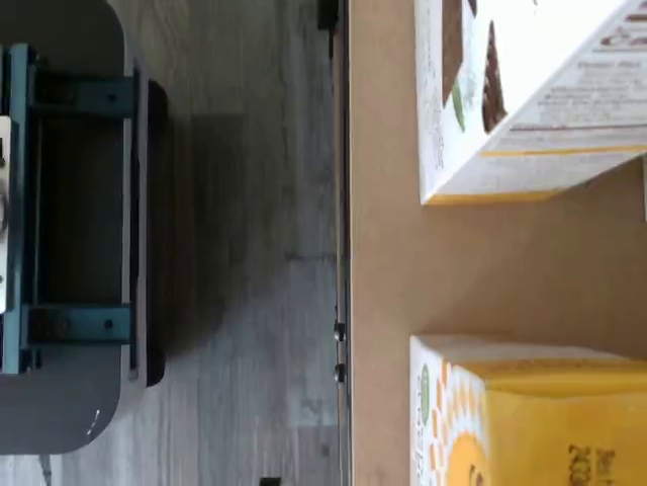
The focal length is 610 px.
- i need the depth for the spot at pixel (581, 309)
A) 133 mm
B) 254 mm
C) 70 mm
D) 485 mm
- B)
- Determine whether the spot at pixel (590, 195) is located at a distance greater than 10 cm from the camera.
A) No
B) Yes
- B)
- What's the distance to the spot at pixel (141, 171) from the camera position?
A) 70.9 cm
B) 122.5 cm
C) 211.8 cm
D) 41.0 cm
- A)
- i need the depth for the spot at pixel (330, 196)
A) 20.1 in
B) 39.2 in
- B)
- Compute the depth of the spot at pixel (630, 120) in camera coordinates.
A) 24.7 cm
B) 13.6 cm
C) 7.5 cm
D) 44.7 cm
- B)
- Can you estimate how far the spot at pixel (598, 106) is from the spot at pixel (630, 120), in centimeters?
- 1.6 cm.
